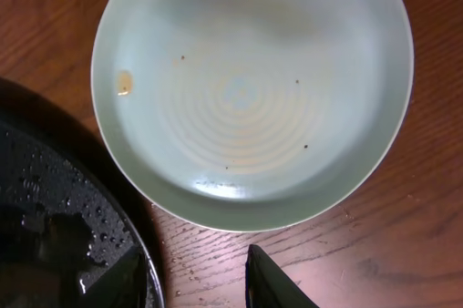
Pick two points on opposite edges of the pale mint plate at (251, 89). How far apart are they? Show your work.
Physical span: about 19.0 cm
Edges: (96, 115), (404, 115)
Span in the image = 404 - 96 = 308 px
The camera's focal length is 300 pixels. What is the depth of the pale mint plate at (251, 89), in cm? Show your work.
Depth = focal length * physical span / span in the image = 300 * 19.0 / 308 = 18.5 cm
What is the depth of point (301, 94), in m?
0.194
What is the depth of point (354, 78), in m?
0.185
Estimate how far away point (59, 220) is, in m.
0.252
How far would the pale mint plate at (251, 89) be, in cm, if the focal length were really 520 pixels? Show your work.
Depth = focal length * physical span / span in the image = 520 * 19.0 / 308 = 32.1 cm
